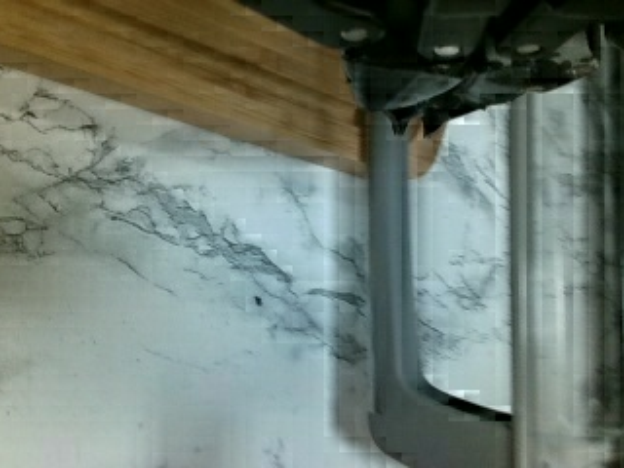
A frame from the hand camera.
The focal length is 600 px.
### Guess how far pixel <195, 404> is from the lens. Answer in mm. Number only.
224

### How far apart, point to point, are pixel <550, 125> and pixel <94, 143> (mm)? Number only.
250

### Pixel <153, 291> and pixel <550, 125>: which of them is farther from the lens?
pixel <550, 125>

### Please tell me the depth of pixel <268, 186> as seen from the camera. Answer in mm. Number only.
248

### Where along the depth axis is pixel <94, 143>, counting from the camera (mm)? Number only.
212

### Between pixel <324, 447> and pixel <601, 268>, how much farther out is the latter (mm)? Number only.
102

